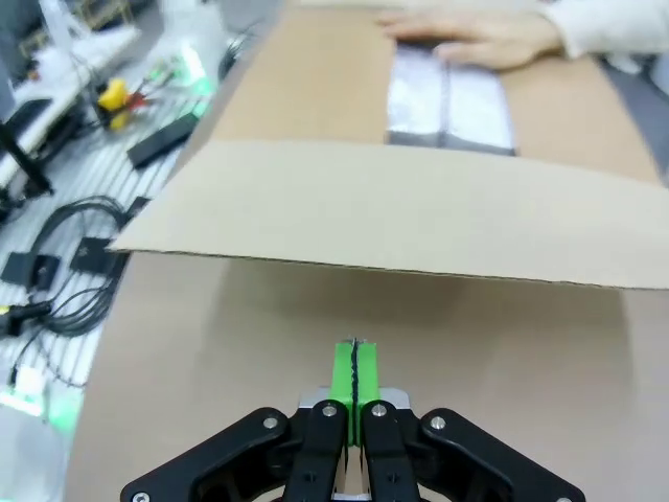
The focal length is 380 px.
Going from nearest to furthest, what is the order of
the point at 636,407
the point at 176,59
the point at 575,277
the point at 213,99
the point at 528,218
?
the point at 575,277
the point at 528,218
the point at 636,407
the point at 213,99
the point at 176,59

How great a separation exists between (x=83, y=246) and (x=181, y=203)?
46.0cm

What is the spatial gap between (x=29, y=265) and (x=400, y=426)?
0.65 m

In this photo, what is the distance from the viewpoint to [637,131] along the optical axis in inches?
9.86

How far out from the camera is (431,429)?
93 mm

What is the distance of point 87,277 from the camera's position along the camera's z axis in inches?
19.14

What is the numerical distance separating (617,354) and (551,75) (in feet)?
0.88

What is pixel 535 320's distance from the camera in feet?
0.91

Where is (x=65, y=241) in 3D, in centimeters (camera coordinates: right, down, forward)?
(-46.0, -3.3, 53.0)

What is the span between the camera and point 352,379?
0.12 m

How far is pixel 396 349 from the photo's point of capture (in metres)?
0.27

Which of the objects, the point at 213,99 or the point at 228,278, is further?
the point at 213,99

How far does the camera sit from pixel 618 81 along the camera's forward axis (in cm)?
199.9

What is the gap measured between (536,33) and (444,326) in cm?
30.6

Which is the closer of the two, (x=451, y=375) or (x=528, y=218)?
(x=528, y=218)

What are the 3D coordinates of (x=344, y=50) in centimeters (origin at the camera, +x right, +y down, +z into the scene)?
(0.8, -18.7, 30.3)

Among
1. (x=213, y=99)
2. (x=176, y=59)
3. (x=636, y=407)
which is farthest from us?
(x=176, y=59)

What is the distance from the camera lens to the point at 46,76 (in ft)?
2.46

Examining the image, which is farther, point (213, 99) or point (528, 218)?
point (213, 99)

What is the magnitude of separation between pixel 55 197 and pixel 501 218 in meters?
0.76

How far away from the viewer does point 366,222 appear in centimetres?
16.6

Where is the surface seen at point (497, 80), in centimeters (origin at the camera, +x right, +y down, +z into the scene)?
(15.2, -17.0, 30.8)

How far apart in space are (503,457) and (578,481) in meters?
0.22
